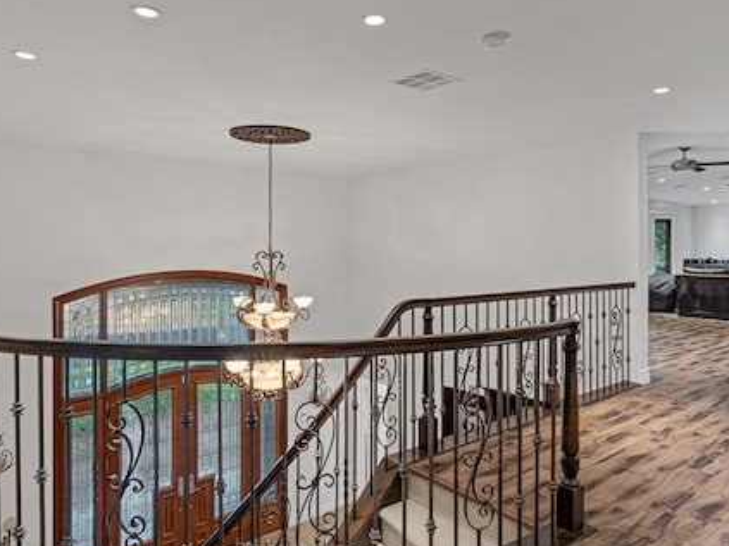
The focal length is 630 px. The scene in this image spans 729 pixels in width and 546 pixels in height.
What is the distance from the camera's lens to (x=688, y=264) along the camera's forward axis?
640 inches

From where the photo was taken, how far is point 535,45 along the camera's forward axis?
3.55m

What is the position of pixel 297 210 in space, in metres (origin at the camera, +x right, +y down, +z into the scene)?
(-0.92, -0.85, 8.79)

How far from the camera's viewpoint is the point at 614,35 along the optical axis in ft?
11.1

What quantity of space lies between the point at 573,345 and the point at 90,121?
4.55 m

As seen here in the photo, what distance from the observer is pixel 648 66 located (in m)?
3.90

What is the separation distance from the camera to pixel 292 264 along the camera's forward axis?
876cm

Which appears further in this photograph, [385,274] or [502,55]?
[385,274]

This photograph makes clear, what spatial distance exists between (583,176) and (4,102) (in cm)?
523

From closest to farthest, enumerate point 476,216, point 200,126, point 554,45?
point 554,45 → point 200,126 → point 476,216

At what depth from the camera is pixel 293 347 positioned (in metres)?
2.22

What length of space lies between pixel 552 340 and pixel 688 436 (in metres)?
2.35

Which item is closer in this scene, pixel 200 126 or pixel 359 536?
pixel 359 536

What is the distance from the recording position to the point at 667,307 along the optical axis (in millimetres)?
12161

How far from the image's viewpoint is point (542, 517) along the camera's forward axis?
3.26 m

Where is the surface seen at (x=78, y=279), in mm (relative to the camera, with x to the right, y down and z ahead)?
(-3150, 84, 7054)

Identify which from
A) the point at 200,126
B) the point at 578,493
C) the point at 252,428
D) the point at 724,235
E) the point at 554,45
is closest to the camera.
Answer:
the point at 252,428

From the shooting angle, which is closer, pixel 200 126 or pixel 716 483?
pixel 716 483

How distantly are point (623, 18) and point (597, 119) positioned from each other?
232cm

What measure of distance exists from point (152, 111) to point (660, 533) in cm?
464

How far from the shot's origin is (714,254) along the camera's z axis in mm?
16170

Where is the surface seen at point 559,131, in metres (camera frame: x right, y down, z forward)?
(1.85, -1.33, 5.93)

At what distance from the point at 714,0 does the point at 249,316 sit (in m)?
4.06
